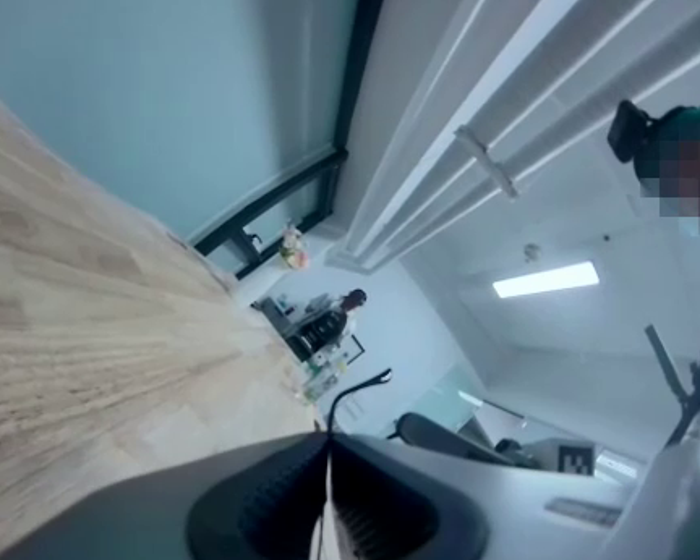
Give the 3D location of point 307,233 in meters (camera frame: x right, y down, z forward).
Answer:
(-0.426, -0.472, 2.449)

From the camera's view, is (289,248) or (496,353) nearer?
(289,248)

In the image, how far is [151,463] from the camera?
11.1cm

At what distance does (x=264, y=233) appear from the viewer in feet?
6.72

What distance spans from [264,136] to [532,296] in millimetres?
3550

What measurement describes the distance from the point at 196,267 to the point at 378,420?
3.37 metres

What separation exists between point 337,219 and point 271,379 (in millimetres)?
2151

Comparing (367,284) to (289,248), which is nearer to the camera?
(289,248)

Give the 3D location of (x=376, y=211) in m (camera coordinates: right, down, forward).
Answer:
(0.253, -0.647, 2.300)

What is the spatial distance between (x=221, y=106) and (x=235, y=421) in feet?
3.36

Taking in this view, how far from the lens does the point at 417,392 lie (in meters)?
3.38

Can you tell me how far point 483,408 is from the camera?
3.52 meters

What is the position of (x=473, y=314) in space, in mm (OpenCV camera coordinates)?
(2070, 536, 3876)

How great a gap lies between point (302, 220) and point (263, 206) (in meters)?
0.98

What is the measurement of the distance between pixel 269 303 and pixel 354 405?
1.85 metres

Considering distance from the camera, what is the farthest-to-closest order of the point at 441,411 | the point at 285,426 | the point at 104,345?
1. the point at 441,411
2. the point at 285,426
3. the point at 104,345

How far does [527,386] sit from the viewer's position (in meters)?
3.12

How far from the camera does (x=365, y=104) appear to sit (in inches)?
46.64

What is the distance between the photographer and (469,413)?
346.2 centimetres

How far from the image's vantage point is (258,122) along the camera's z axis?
0.97 metres

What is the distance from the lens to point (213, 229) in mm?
1334

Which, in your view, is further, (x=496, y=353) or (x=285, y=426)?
(x=496, y=353)

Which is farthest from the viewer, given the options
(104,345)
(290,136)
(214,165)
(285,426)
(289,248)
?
(290,136)
